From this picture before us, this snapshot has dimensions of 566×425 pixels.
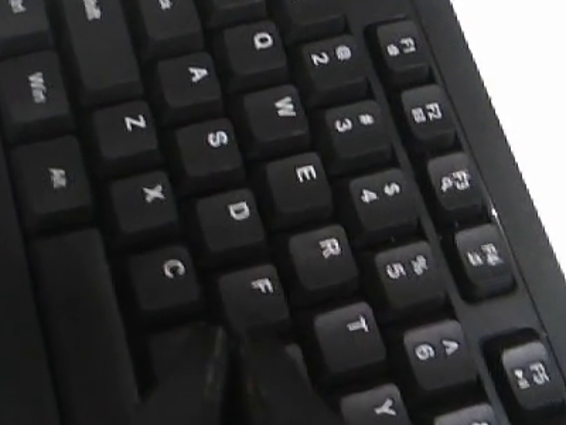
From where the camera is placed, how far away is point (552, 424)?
6.43 inches

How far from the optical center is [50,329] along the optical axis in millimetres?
155

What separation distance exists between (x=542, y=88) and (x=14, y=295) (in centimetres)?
16.3

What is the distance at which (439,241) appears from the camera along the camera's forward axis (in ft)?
0.57

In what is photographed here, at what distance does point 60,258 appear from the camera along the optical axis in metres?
0.16

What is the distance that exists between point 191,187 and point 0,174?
47 mm

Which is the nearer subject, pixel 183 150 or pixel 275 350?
pixel 275 350

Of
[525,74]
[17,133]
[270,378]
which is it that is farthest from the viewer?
[525,74]

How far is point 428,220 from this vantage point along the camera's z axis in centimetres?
17.6

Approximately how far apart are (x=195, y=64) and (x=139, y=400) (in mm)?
83

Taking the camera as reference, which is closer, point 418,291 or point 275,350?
point 275,350

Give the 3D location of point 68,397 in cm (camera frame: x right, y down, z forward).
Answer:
(-4.7, 4.1, 15.1)

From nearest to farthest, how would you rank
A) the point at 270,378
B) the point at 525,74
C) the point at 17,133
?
1. the point at 270,378
2. the point at 17,133
3. the point at 525,74

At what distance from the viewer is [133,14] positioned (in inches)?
7.08

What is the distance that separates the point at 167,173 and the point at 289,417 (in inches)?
3.81

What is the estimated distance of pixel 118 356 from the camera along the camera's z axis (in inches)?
6.06

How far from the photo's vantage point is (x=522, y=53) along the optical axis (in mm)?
223

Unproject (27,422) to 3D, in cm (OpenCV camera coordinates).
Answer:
(-5.6, 4.6, 15.0)

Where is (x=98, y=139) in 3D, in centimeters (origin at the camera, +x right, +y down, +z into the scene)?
(-4.5, -1.8, 16.7)

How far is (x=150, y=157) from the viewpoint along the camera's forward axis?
0.17m

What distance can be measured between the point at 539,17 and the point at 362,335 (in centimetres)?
12.7

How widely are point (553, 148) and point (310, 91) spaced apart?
81mm

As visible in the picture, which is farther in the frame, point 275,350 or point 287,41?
point 287,41
